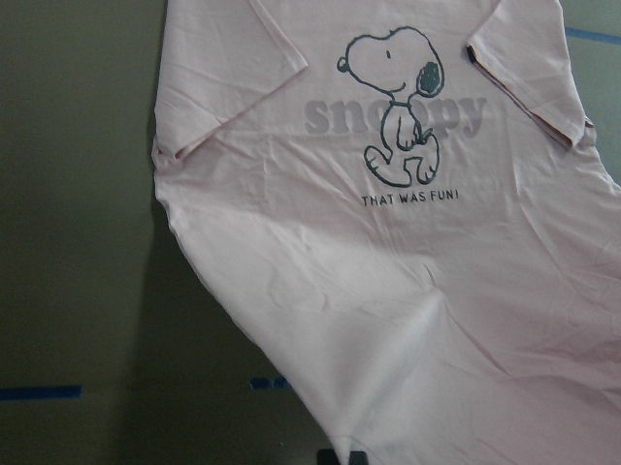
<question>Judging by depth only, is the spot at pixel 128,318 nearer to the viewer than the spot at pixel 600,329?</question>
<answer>Yep.</answer>
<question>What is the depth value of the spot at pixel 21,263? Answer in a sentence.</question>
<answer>That's 39.0 cm.</answer>
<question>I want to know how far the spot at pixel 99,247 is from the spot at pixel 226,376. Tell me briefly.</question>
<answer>Looks like 16.6 cm.</answer>
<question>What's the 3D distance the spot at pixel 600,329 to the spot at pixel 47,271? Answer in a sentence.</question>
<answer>The distance is about 55.2 cm.</answer>
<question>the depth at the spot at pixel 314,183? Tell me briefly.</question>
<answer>Somewhere near 44.9 cm.</answer>
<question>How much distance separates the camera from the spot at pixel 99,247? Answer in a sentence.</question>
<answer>I'd estimate 40.6 cm.</answer>
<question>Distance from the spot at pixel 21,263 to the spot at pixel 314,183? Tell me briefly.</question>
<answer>27.2 cm</answer>
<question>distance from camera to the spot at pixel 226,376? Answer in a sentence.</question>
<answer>It's 42.5 cm away.</answer>
